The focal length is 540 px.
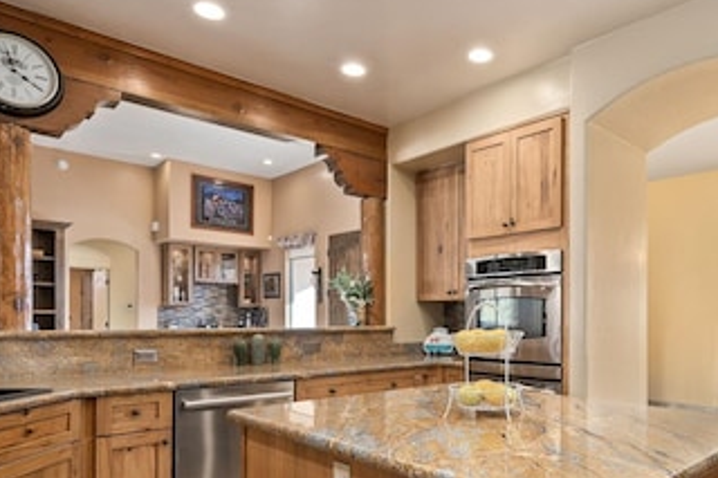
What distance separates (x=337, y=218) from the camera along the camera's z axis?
7239 mm

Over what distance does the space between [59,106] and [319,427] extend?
2692 mm

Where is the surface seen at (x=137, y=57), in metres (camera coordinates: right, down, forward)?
(-1.22, -1.02, 3.66)

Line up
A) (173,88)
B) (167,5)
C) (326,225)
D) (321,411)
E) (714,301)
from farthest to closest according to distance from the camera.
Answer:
1. (326,225)
2. (714,301)
3. (173,88)
4. (167,5)
5. (321,411)

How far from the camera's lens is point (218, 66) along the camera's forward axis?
3.83 m

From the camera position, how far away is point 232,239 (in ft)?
27.2

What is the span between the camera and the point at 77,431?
2.56 meters

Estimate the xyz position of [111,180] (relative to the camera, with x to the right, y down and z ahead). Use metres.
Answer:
(-3.02, -0.66, 7.87)

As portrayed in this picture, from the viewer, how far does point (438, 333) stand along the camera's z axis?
2.67 metres

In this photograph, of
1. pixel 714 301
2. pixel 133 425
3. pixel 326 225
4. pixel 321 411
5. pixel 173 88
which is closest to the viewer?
pixel 321 411

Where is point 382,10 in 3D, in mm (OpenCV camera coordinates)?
(170, -1174, 3017)

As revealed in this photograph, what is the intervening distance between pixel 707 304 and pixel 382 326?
3968 millimetres

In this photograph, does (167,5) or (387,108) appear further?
(387,108)

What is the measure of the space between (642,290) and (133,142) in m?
5.91

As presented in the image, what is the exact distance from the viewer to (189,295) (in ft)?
26.2

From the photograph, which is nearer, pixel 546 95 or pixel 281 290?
pixel 546 95

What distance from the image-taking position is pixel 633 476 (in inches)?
34.9

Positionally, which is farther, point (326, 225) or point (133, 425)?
point (326, 225)

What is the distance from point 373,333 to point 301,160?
371 centimetres

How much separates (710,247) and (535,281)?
369cm

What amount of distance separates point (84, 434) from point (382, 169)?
115 inches

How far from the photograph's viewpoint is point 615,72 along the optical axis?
2897mm

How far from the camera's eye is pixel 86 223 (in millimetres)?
7613
